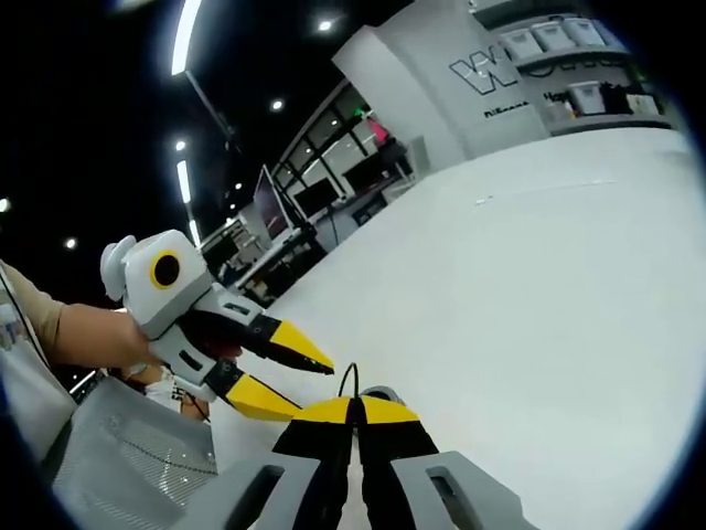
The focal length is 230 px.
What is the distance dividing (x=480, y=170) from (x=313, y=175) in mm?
3742

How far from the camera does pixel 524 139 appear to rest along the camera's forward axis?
685mm

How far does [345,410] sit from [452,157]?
2157mm

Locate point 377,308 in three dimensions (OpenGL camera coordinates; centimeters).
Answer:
(2.7, -3.5, -28.9)

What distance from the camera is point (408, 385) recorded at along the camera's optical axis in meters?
0.163

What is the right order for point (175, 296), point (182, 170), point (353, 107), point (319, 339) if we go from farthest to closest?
point (353, 107) > point (182, 170) > point (319, 339) > point (175, 296)

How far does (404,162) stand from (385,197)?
475 mm

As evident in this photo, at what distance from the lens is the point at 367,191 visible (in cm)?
205.0

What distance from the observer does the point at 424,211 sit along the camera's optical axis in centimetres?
54.0

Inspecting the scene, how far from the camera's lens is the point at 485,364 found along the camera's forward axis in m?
0.137

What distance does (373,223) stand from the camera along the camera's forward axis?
2.417ft

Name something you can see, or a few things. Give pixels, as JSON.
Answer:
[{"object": "thin rubber ring", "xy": [344, 378]}]

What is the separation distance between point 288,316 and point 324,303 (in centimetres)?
10.3

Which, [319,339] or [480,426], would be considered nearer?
[480,426]

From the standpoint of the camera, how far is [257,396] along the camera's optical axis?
0.384 feet

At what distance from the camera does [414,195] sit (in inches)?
30.48

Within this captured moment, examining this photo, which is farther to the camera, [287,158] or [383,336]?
[287,158]

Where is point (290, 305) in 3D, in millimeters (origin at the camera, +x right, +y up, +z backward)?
(-145, -56, -505)
